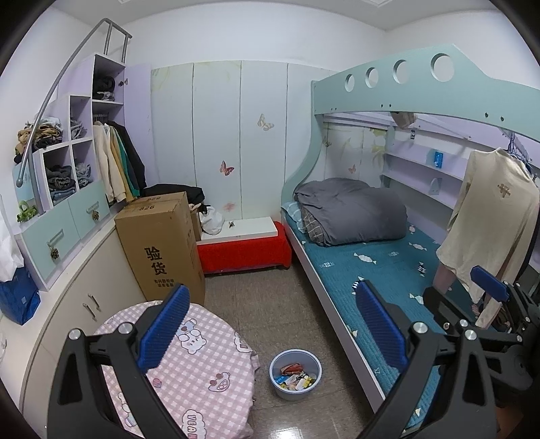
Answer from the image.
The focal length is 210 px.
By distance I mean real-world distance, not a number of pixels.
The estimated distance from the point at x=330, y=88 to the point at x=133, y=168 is 156.7 cm.
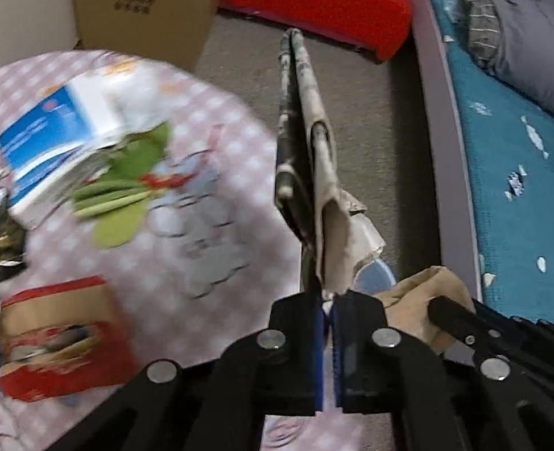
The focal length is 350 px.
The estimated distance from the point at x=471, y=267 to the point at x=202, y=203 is 69.7 cm.
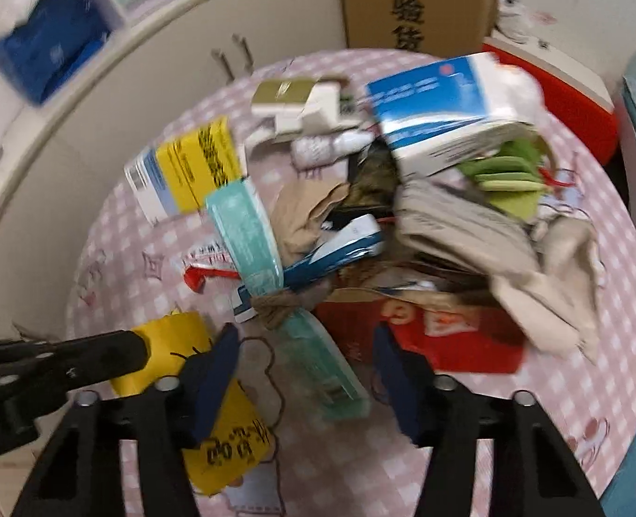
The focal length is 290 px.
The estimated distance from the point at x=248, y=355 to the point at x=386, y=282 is 9.6 cm.
